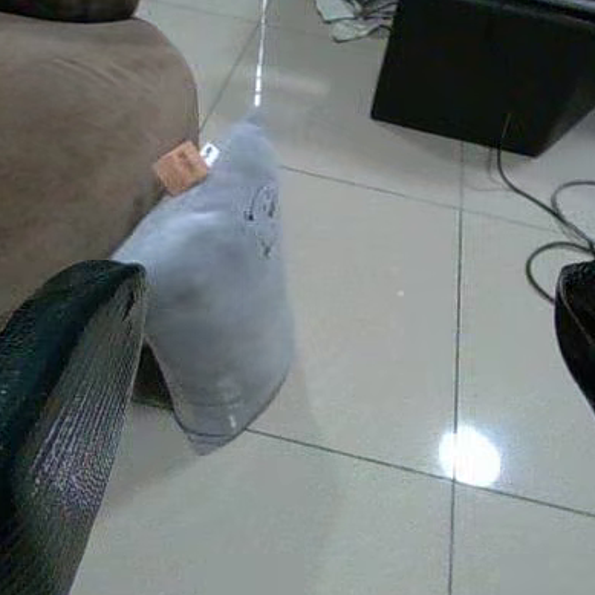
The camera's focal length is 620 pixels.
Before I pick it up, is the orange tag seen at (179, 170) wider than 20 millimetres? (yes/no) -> Yes
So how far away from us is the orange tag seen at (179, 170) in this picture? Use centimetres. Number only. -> 60.6
